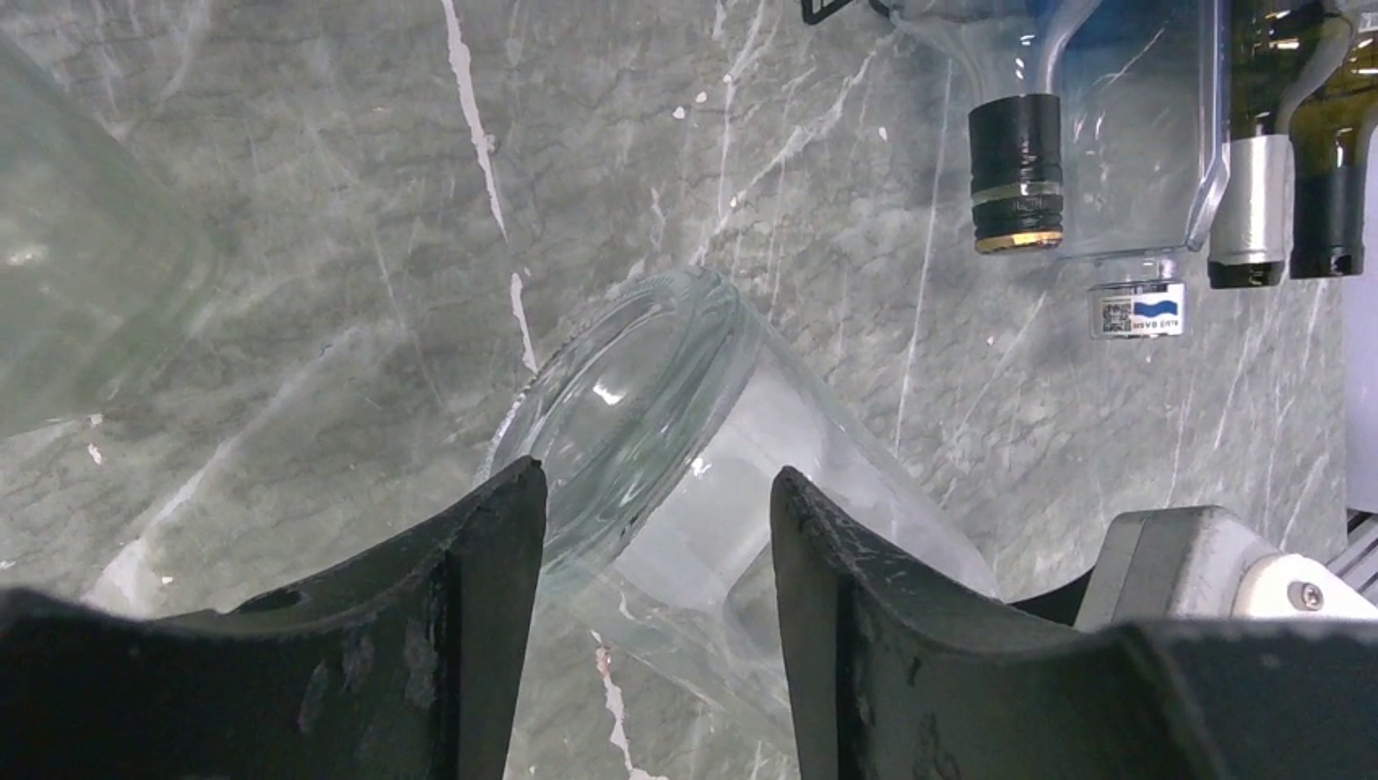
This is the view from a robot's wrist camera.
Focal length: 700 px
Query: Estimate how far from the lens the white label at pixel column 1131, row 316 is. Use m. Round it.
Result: approx. 0.28 m
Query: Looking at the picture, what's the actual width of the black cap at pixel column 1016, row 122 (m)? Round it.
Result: approx. 0.03 m
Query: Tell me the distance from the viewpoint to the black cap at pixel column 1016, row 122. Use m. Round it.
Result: approx. 0.23 m
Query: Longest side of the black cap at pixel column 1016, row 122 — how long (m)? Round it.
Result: approx. 0.05 m
